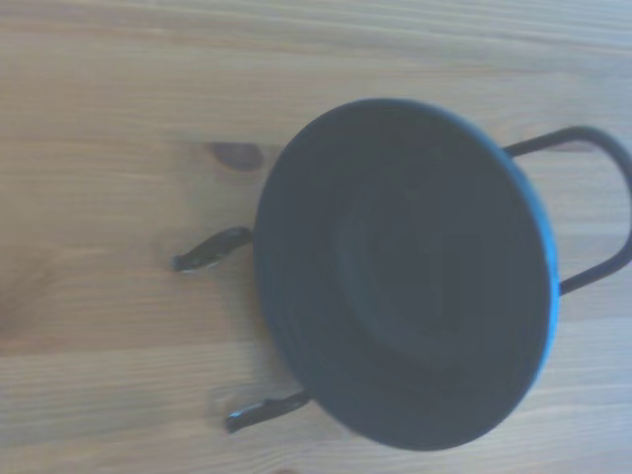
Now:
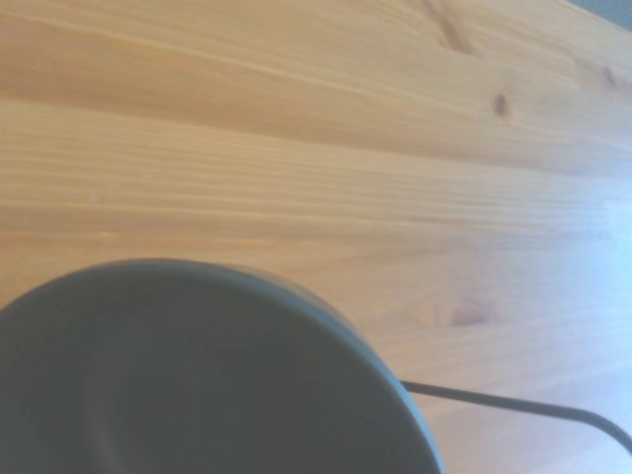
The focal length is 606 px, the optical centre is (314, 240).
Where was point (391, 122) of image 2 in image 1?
out of view
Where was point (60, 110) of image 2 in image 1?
out of view
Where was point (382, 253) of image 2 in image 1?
[463, 82]
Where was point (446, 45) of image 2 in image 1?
out of view
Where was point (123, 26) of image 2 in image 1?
out of view
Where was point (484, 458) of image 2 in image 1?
[588, 309]
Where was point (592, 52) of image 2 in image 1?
out of view
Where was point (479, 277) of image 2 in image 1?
[597, 118]
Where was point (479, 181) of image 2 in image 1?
[605, 14]
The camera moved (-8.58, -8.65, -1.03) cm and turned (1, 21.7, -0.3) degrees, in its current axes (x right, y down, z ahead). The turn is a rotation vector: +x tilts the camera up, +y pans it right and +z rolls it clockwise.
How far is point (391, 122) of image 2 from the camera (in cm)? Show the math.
Match in image 1: out of view, so can't triangulate
Depth ≈ 37.1 cm
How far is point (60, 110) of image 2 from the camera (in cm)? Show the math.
Match in image 1: out of view, so can't triangulate
Depth ≈ 25.2 cm
